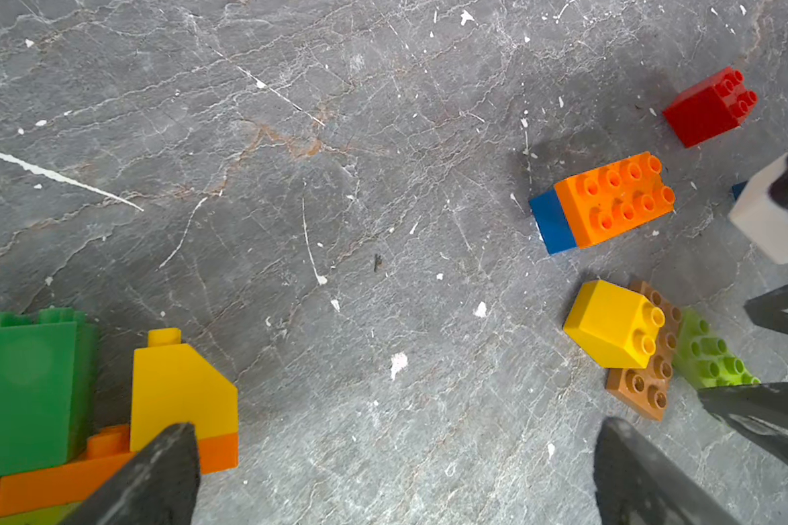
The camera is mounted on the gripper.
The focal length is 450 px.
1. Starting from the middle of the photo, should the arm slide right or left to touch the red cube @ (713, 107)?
Right
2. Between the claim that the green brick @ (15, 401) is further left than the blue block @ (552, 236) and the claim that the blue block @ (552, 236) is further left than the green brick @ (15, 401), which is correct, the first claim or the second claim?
The first claim
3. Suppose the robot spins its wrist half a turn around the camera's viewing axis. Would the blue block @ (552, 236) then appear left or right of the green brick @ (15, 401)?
Left
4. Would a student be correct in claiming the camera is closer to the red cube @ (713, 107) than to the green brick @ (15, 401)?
No
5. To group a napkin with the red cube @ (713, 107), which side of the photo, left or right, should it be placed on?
Right
